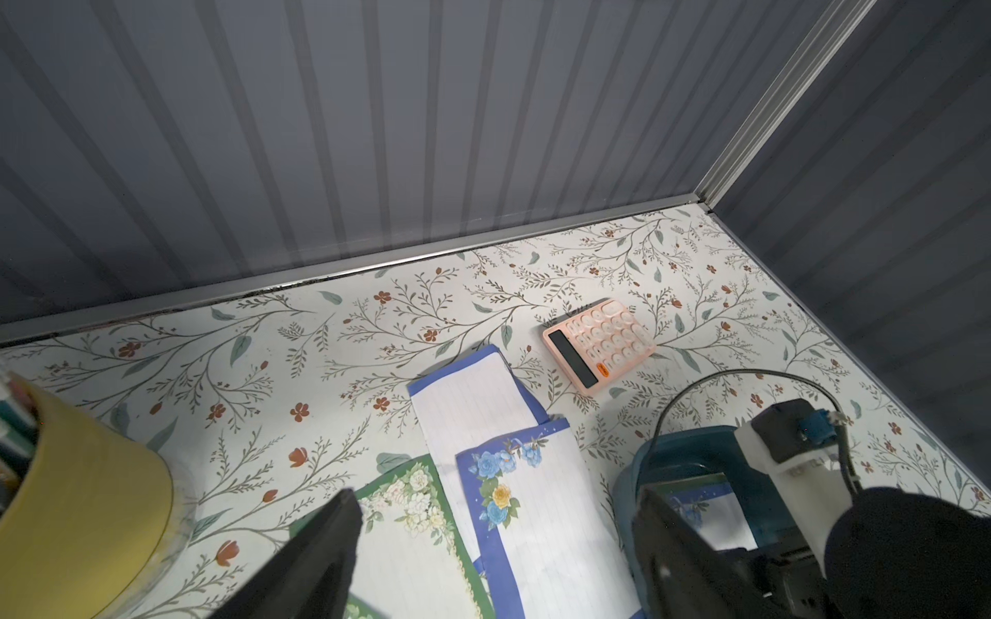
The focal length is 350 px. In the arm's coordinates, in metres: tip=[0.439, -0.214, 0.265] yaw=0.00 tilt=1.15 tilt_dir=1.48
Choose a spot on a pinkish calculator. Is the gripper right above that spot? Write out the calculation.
Pinkish calculator: at (596, 342)
Spot straight below the gripper: (436, 572)
Offset right in the picture ~ 0.171 m
Offset up in the picture ~ 0.214 m
Picture right, in the arm's axes = (cos(yaw), sin(yaw)) = (cos(0.00), sin(0.00)) = (1.000, 0.000)
Picture up, in the arm's axes = (-sin(yaw), cos(yaw)) = (0.000, 1.000)
Move = offset right * picture right + offset up * picture up = 0.171 * (1.000, 0.000) + 0.214 * (0.000, 1.000) = (0.171, 0.214) m
Target = tip + move = (0.439, -0.214) + (0.171, 0.214) = (0.610, 0.000) m
Distance to move = sqrt(0.171**2 + 0.214**2) = 0.274 m
Lined up (within 0.02 m)? 0.274 >= 0.02, so no
